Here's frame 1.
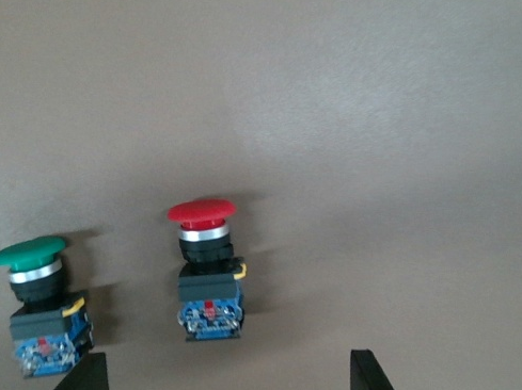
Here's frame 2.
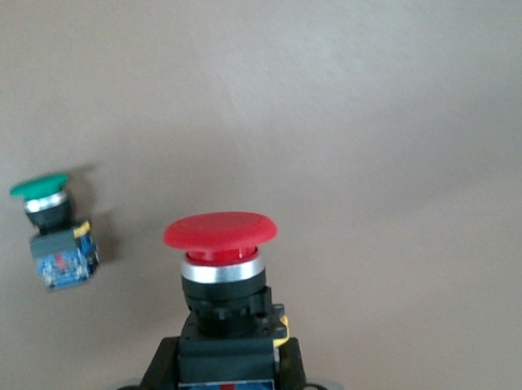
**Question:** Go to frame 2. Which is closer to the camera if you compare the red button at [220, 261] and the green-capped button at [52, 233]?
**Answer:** The red button.

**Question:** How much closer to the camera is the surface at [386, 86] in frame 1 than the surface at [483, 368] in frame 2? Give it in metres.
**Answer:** 0.114 m.

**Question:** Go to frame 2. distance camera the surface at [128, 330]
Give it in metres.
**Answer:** About 0.332 m.

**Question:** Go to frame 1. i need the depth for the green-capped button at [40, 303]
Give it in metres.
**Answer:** About 0.238 m.

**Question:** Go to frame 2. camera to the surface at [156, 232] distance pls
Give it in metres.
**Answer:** About 0.318 m.

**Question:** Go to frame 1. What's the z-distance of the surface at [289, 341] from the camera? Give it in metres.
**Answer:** About 0.266 m.

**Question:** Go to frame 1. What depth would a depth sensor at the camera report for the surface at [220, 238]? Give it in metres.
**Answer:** About 0.232 m.

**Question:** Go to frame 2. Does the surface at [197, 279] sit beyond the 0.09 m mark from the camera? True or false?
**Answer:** True.

